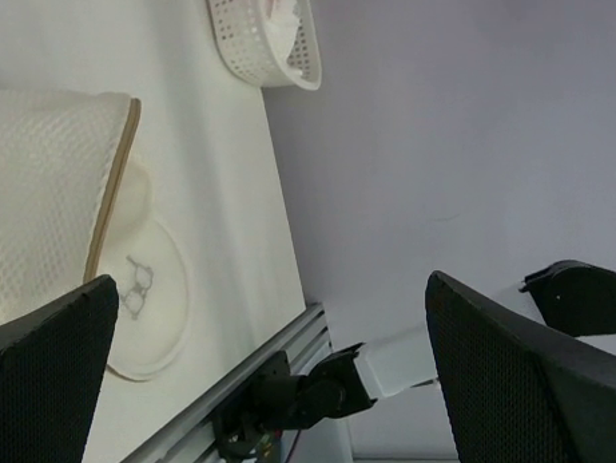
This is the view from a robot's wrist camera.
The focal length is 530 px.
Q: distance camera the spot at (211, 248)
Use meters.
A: 0.612 meters.
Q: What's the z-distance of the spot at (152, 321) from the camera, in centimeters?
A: 48.9 centimeters.
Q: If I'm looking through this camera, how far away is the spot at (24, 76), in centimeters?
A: 38.4 centimeters.
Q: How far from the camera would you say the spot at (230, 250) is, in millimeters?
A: 654 millimeters.
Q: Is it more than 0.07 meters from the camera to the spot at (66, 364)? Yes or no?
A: Yes.
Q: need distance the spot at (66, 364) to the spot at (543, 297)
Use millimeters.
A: 478 millimeters.
